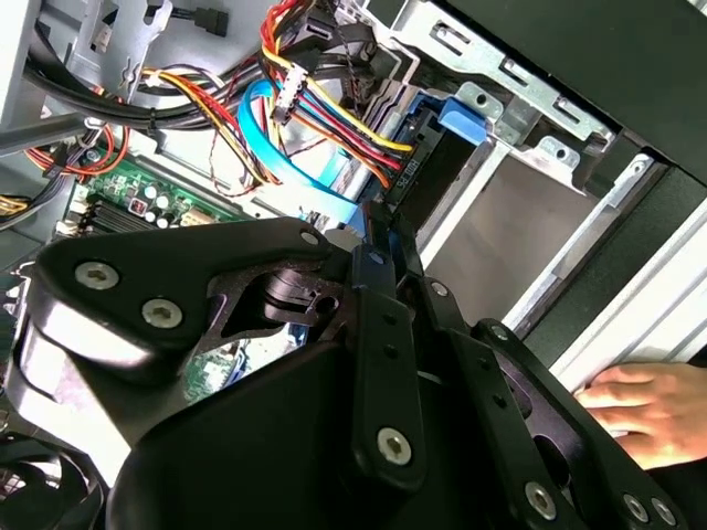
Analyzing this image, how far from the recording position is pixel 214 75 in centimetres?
26.2

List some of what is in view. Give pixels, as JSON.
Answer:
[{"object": "flat blue cable", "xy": [288, 167]}]

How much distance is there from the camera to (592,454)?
87mm

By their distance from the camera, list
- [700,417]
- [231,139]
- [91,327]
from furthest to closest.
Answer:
[700,417], [231,139], [91,327]

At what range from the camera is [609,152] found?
14.7cm

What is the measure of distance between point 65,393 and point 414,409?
2.26 inches

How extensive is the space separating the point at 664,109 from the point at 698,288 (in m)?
0.306

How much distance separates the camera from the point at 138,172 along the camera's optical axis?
0.295 m

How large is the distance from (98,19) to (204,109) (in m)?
0.071

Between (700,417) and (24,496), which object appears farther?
(700,417)

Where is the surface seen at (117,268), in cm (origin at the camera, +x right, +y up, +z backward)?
(-4.0, -0.1, -7.4)

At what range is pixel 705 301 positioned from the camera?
1.208 ft

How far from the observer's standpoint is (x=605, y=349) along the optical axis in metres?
0.388

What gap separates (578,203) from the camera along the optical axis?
167 millimetres

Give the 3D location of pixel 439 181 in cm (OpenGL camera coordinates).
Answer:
(3.3, 3.1, -16.5)

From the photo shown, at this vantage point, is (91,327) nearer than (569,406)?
Yes

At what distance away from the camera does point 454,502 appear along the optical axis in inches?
2.69

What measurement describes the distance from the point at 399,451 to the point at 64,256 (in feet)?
0.204
